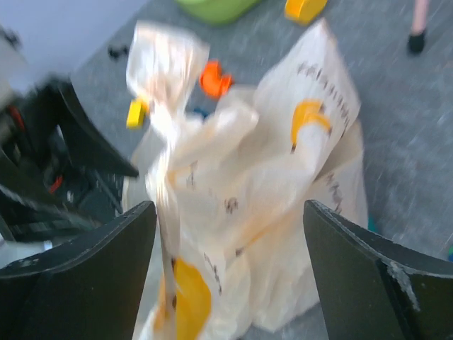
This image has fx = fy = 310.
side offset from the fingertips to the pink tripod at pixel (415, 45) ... Right by 23.3 centimetres
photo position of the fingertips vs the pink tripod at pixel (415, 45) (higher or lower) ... Lower
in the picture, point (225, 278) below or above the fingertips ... Below
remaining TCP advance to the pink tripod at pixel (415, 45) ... 28.4 centimetres
